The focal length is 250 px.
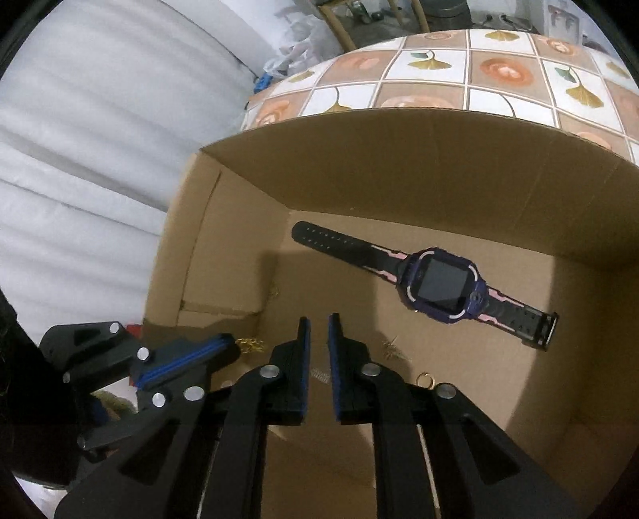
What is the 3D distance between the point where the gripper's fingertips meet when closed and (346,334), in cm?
5.7

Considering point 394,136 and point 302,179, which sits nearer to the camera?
point 394,136

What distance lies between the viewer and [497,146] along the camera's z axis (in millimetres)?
63

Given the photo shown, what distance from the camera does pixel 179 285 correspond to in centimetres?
15.0

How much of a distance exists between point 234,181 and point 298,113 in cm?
16.2

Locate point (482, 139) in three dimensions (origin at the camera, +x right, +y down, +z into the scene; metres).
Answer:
(0.059, -0.044, 0.064)

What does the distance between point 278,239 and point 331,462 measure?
0.208 meters

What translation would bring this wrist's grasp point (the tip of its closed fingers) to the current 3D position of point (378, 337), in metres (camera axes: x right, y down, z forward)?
(0.043, 0.016, 0.037)

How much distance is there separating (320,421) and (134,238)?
121.4 centimetres

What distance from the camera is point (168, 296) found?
0.144 meters

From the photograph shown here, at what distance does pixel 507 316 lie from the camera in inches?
4.64

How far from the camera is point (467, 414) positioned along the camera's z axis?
53mm

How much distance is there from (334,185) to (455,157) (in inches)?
3.24

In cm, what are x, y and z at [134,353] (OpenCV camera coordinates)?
(-9.5, 4.7, 9.6)

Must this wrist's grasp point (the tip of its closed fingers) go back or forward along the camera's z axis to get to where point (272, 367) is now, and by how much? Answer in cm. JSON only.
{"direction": "back", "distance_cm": 5.1}

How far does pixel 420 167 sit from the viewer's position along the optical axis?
3.88 inches

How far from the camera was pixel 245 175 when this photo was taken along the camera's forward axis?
0.569ft

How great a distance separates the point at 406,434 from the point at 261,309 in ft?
0.618

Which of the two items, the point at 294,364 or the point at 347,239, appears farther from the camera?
the point at 347,239

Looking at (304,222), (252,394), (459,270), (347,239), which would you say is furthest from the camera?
(304,222)

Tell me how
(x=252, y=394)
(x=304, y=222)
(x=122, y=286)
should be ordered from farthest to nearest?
(x=122, y=286) > (x=304, y=222) > (x=252, y=394)

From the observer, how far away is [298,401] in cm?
6.7

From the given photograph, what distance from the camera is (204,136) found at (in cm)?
106.9

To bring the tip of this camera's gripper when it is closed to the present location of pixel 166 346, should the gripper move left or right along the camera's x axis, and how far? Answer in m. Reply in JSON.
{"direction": "left", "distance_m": 0.079}

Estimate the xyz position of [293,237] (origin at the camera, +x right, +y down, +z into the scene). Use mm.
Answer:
(-21, -24, 222)

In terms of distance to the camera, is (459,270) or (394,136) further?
(459,270)

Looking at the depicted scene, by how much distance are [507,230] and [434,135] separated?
0.281 ft
